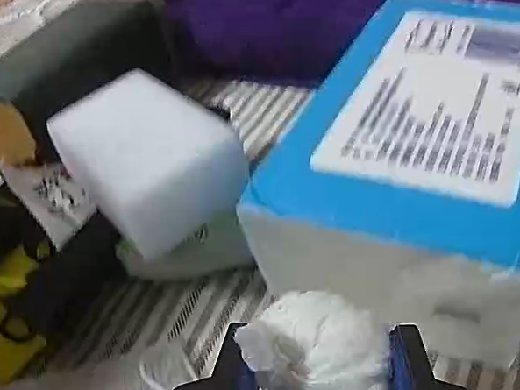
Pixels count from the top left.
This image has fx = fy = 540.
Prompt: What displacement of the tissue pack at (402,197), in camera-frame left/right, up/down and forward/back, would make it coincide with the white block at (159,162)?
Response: 7.9 cm to the left, 1.2 cm up and 2.6 cm forward

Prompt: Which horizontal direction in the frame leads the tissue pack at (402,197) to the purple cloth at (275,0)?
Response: Left

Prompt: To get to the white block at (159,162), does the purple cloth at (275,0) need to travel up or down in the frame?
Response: Down

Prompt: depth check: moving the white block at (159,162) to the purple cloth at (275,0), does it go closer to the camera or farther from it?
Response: Farther

